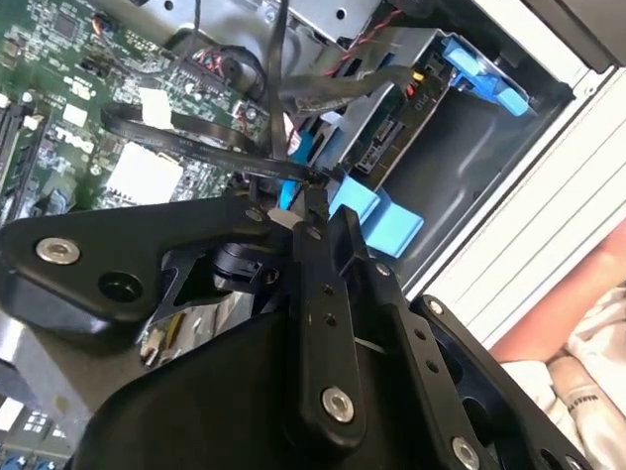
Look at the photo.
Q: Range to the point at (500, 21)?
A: Roughly 14.9 cm from the viewpoint.
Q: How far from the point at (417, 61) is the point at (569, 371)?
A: Just about 64.2 cm.
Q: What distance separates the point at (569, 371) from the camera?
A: Depth: 61.6 cm.
